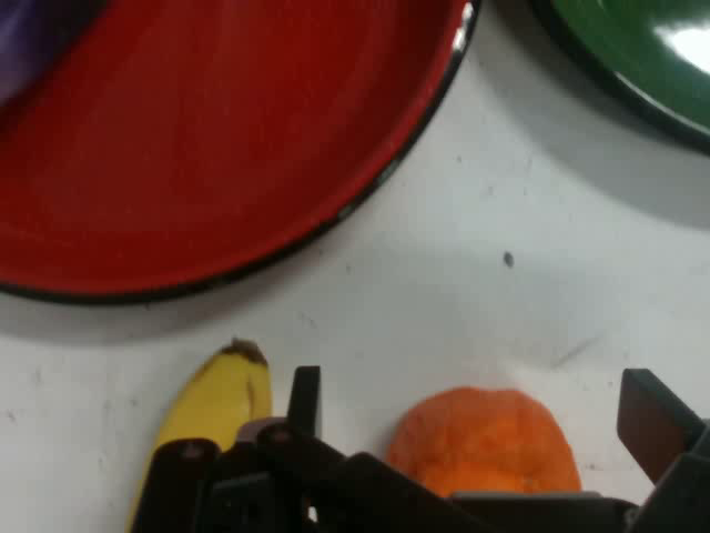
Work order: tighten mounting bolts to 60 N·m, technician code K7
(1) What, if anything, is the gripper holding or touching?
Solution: It doesn't appear to be gripping anything; its jaws are open with a rounded orange item between them.
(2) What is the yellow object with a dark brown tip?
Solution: A banana
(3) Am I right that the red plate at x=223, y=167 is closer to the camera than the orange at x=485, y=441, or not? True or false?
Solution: false
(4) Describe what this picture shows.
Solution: A gripper with open black jaws is over a white surface with a banana, a rounded orange item, a red plate with something purple on it, and part of a green dish.
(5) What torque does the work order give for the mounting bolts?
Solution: 60 N·m
